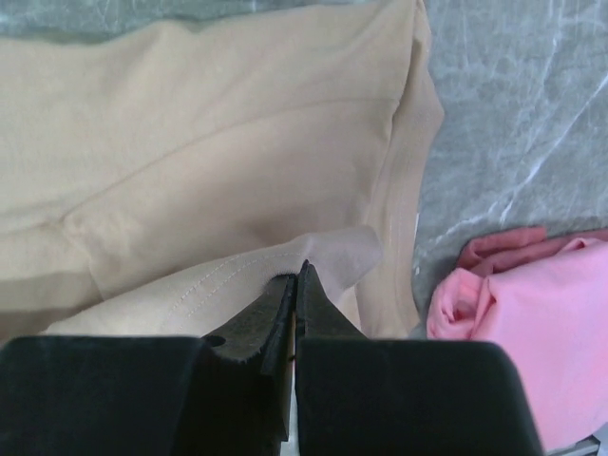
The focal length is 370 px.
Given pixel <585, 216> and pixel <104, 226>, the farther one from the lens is pixel <585, 216>.
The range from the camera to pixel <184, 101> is 21.8 cm.
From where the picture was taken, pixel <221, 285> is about 17.6 cm away.
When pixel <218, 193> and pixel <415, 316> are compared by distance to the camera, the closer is pixel <218, 193>.
